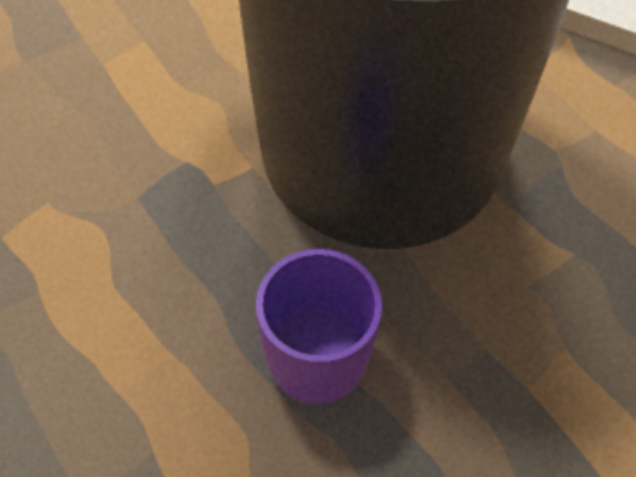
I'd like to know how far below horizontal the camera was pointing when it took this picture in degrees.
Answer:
60
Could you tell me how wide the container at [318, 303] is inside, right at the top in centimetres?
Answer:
2.8
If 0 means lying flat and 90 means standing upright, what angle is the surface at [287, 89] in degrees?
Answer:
88
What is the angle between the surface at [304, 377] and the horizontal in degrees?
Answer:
87
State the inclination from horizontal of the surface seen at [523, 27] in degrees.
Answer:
89
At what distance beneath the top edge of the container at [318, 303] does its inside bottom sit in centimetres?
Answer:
2.7
